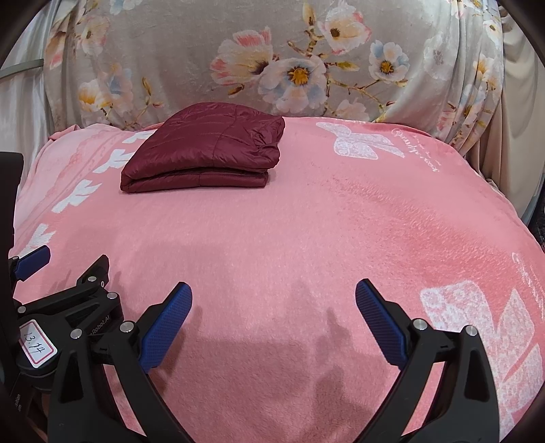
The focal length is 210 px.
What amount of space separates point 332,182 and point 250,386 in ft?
0.957

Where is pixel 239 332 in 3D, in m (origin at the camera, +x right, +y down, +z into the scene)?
(-0.023, 0.079, 0.133)

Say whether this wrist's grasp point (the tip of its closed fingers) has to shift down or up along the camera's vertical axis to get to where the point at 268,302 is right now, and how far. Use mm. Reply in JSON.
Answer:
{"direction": "down", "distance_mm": 27}

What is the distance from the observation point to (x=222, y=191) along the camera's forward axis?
0.288 m

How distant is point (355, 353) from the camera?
0.119 metres

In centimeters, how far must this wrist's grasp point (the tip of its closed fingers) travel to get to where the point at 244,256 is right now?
6.9

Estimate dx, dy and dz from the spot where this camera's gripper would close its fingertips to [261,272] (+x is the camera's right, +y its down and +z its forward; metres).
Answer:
(-0.011, 0.008, 0.049)

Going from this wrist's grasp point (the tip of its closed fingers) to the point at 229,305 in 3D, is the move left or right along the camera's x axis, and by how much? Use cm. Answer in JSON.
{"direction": "left", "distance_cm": 3.5}

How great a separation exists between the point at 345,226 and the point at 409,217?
10.9cm

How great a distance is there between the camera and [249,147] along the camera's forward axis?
11.23 inches

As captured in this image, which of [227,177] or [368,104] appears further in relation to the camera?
[368,104]

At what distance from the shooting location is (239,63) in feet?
1.515

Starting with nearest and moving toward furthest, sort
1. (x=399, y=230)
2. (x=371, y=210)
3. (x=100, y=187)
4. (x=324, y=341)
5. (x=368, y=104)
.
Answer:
(x=324, y=341) < (x=399, y=230) < (x=371, y=210) < (x=100, y=187) < (x=368, y=104)

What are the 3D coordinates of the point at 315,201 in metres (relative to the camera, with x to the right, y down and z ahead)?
(0.057, -0.026, 0.273)

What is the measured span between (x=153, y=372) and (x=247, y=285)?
0.342ft

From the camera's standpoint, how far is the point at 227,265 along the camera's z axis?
0.183 meters

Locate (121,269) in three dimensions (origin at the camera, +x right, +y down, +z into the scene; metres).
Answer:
(-0.150, 0.048, 0.165)

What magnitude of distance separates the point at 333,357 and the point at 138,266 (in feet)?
0.618

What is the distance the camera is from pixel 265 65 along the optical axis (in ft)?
1.576

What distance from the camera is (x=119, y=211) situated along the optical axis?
24.3cm

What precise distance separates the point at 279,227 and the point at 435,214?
251mm

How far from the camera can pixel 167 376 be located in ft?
0.320

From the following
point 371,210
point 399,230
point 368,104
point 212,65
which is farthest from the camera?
point 368,104

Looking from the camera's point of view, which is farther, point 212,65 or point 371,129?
point 371,129

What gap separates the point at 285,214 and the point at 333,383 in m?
0.187

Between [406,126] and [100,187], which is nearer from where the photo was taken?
[100,187]

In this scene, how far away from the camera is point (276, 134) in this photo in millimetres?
366
